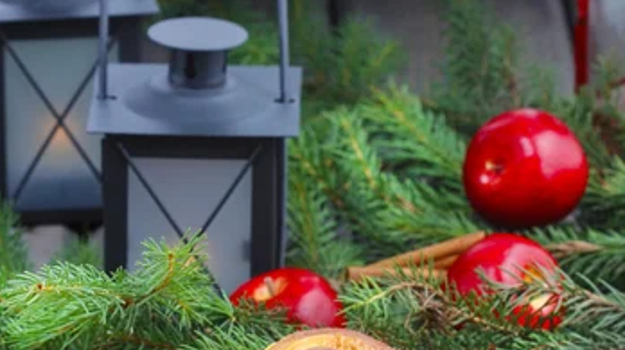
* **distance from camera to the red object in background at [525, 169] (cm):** 102.6
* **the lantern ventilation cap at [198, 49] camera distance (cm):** 91.5
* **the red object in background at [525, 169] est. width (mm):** 53
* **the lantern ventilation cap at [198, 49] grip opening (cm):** 3.5
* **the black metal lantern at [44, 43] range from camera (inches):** 40.1
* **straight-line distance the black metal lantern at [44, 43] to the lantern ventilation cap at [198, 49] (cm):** 12.4
